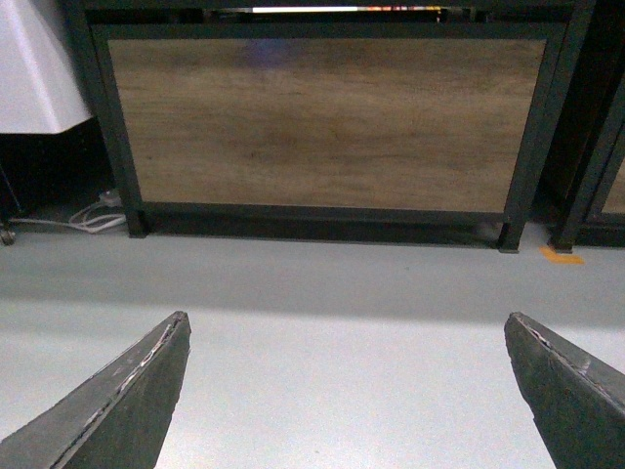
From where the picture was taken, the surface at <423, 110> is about 91.3 cm away.
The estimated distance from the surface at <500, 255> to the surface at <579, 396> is 111.4 cm.
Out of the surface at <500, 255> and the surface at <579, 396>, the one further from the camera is the surface at <500, 255>.
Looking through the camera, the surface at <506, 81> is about 86.6 cm away.
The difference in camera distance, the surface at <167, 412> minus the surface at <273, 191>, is -97.1 cm.
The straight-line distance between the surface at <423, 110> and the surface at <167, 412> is 94.0 cm.
